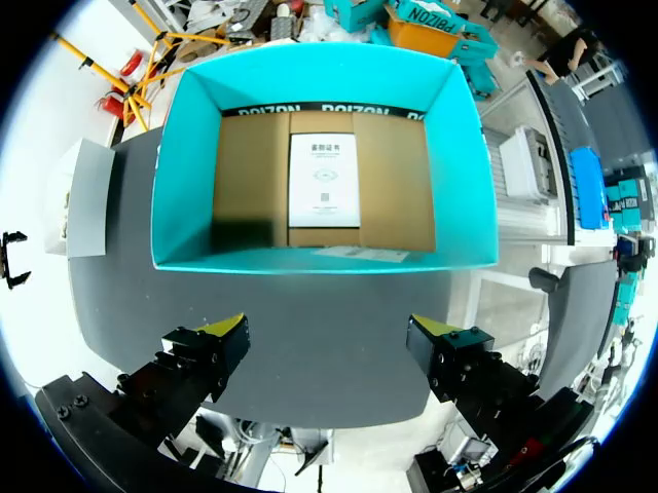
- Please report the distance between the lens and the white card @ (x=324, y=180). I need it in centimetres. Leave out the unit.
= 34.5
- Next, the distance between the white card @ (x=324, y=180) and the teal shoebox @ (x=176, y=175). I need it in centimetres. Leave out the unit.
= 22.9
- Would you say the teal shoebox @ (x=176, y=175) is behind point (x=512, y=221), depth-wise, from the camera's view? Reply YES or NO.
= NO
